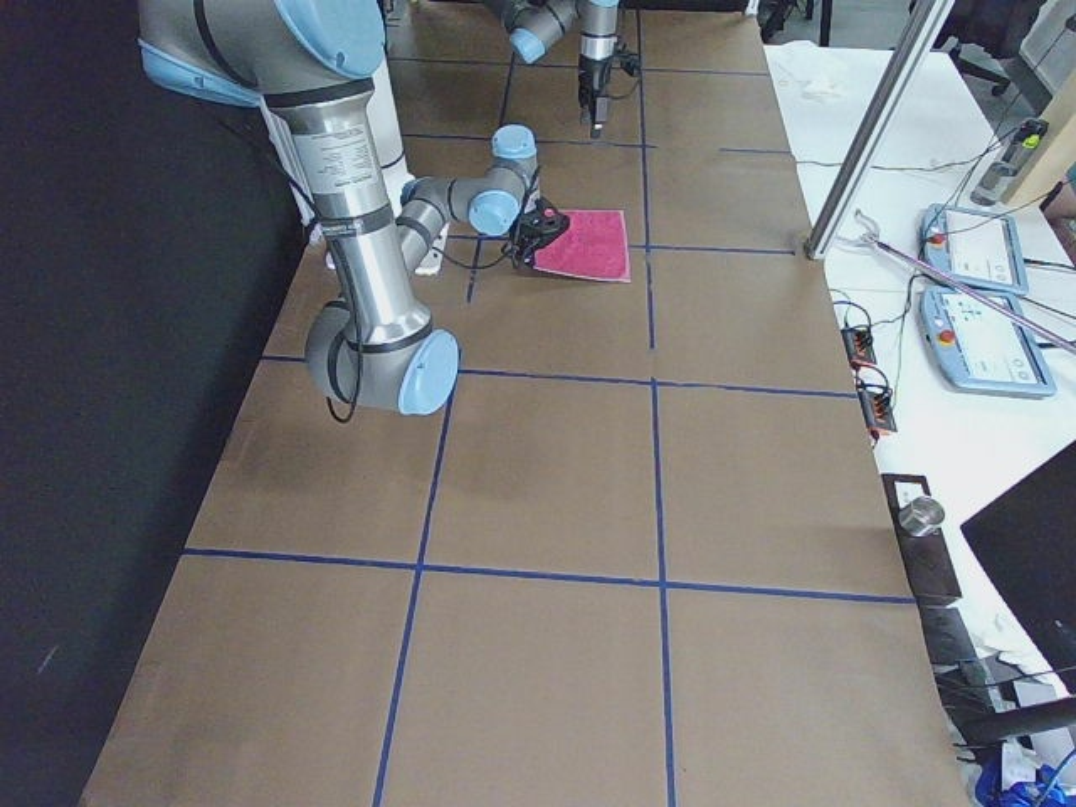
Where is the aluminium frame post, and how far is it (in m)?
(927, 27), 1.015 m
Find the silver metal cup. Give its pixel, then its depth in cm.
(923, 515), 108.6 cm
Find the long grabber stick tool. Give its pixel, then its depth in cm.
(875, 236), 162.6 cm
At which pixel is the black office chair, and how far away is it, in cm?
(986, 36), 302.2 cm
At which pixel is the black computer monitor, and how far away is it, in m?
(1028, 535), 0.877 m
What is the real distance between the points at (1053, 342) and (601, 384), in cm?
104.4
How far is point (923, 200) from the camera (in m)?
1.72
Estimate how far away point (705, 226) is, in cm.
150.7
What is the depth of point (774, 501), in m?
1.09
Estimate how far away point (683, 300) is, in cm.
136.4
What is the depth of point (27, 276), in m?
0.77
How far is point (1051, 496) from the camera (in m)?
0.83
